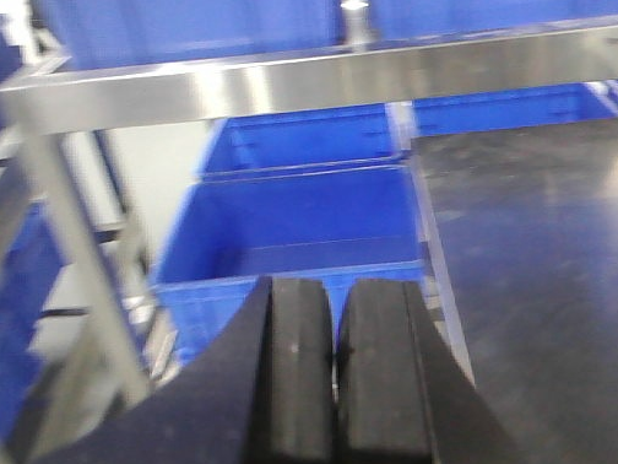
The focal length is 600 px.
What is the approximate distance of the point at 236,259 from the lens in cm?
123.9

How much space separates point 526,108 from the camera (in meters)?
1.294

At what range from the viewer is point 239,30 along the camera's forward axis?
66.0 cm

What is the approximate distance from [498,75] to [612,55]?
0.114 meters

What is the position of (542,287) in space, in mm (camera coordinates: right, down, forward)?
(168, 40, 440)

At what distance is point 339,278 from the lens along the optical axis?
991mm

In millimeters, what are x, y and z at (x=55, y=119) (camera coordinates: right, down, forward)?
(-286, -127, 685)

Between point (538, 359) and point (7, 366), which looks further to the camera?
point (7, 366)

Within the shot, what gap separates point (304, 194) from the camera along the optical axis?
119.7 centimetres

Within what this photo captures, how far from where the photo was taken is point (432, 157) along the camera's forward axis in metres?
0.626

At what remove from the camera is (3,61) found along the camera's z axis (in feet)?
3.435

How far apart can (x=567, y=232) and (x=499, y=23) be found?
0.286 meters

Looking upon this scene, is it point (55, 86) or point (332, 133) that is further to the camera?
point (332, 133)

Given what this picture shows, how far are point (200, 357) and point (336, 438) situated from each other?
0.88 inches

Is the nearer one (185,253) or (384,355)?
(384,355)

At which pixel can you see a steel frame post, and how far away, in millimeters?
(75, 251), 798 millimeters

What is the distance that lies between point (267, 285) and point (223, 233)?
45.31 inches

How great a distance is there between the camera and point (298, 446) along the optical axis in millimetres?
80
